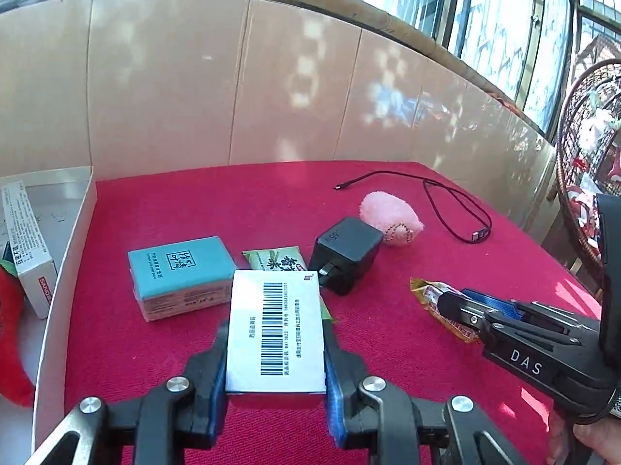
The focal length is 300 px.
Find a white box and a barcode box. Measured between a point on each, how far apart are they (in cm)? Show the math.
White box: at (36, 268), depth ≈ 14.8 cm
Barcode box: at (275, 325), depth ≈ 10.2 cm
Offset across the image ≈ 15.6 cm
Depth offset = 14.8 − 10.2 = 4.6 cm
Distance = √(offset across the image² + depth offset²) = √(15.6² + 4.6²) = 16.3 cm
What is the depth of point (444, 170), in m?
0.708
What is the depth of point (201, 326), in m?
0.197
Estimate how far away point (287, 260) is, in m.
0.248
